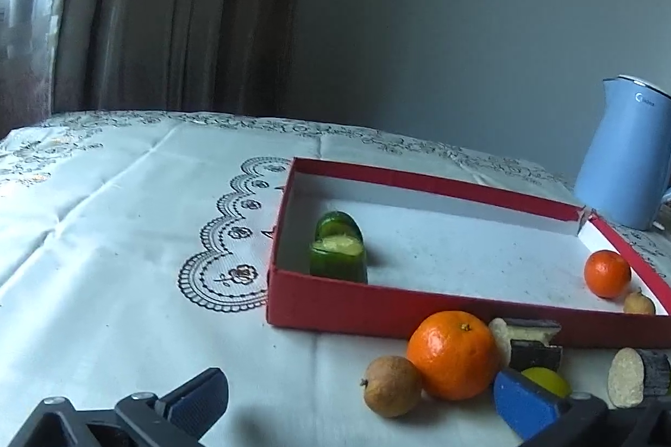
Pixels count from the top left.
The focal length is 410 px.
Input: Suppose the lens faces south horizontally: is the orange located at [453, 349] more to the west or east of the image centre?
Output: west
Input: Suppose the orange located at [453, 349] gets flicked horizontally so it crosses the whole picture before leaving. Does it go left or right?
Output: left
